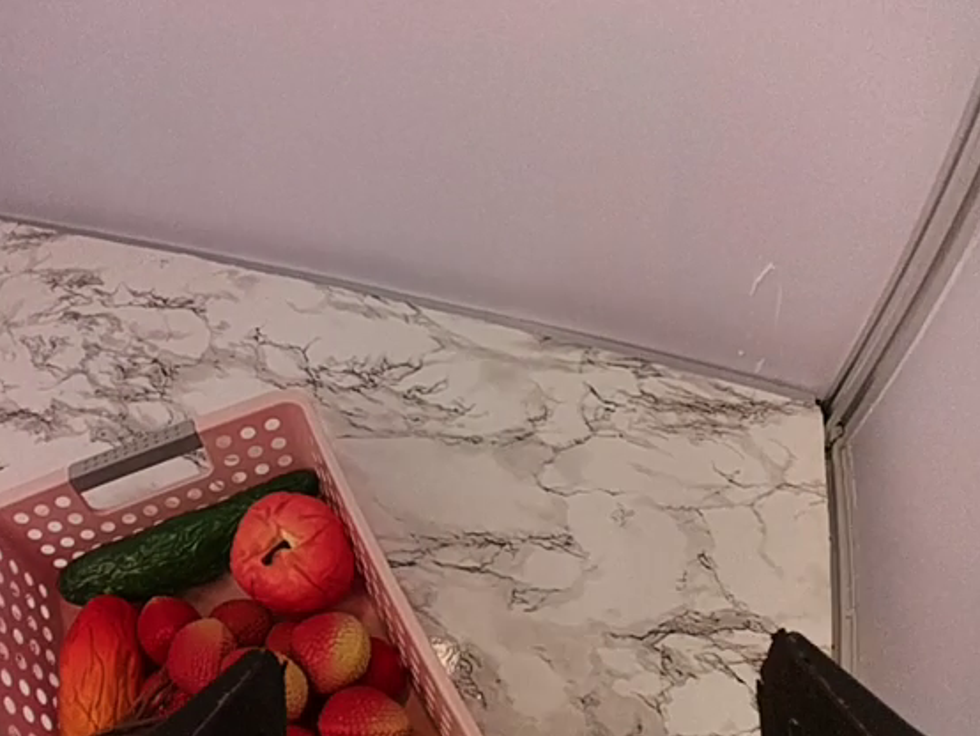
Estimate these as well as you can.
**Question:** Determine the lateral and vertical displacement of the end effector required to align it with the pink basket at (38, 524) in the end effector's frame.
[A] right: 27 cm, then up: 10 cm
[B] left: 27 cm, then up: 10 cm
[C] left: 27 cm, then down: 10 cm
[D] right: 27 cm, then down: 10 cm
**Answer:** C

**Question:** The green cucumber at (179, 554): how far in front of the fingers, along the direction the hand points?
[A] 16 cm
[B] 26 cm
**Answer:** A

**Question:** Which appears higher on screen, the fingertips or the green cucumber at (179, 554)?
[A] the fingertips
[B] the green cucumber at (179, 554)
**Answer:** B

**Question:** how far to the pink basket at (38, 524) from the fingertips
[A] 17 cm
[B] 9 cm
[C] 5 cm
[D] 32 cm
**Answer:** D

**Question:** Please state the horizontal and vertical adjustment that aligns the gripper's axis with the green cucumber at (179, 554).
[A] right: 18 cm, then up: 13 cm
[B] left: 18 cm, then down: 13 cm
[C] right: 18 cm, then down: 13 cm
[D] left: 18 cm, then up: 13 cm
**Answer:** B

